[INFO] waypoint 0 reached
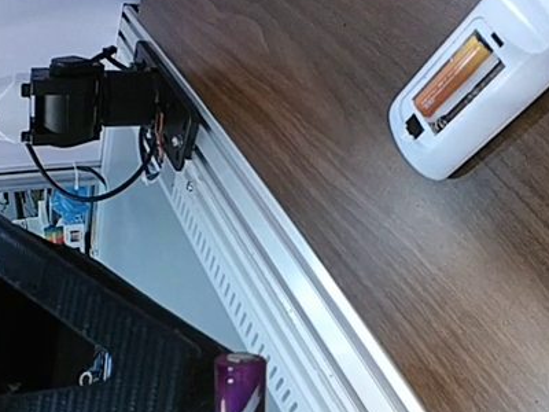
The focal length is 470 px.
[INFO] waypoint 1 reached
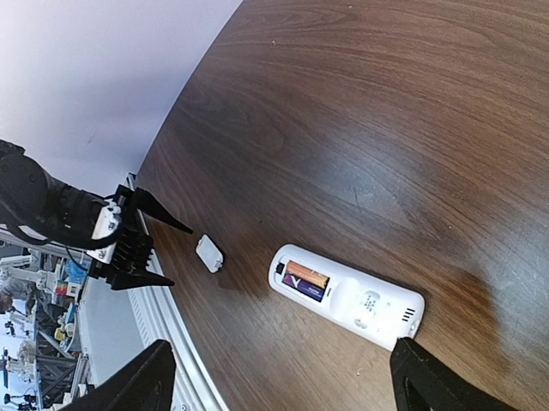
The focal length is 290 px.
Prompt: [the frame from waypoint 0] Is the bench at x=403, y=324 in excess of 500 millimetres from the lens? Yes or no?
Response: No

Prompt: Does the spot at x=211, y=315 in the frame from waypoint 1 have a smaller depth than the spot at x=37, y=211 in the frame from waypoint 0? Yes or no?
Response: Yes

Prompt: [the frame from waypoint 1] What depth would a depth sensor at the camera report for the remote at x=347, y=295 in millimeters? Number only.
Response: 203

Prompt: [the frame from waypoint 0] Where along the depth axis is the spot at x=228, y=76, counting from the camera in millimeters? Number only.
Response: 378

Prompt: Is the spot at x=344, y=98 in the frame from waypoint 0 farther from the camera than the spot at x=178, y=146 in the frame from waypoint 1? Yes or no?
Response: No

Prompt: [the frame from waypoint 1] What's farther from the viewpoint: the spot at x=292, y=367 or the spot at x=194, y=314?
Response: spot at x=194, y=314

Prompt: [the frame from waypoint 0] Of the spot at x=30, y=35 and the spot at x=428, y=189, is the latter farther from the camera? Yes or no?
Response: No

